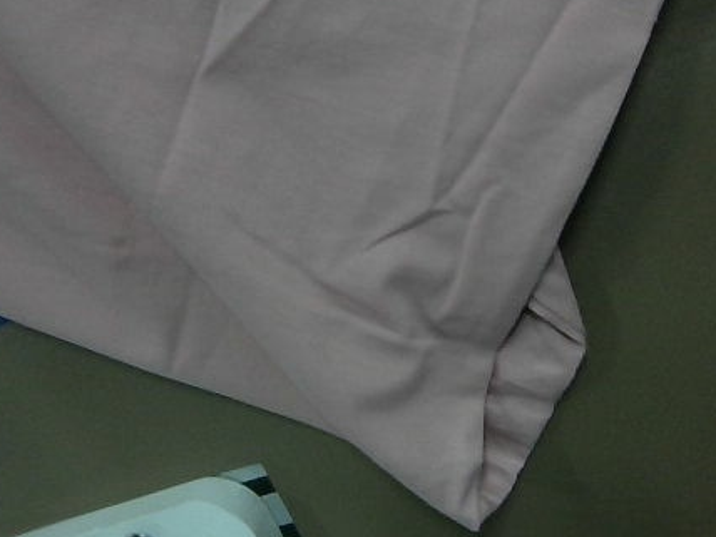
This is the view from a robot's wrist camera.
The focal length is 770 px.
Q: Compute the depth of the spot at (490, 204) in camera coordinates.
A: ~20.9 cm
Q: How far does the camera sit from the spot at (412, 415)?
A: ~22.5 cm
Q: What is the depth value of the spot at (440, 404)?
A: ~22.4 cm
Q: Any idea how far the spot at (676, 104) is from the spot at (673, 119)?
A: ~0.4 cm
